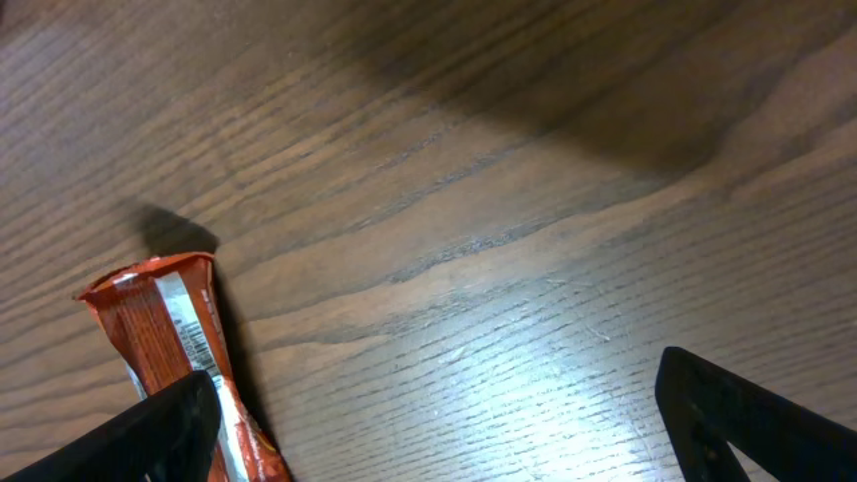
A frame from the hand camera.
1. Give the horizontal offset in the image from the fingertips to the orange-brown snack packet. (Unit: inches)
4.2 to the left
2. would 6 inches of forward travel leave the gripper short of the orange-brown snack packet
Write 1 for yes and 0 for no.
0
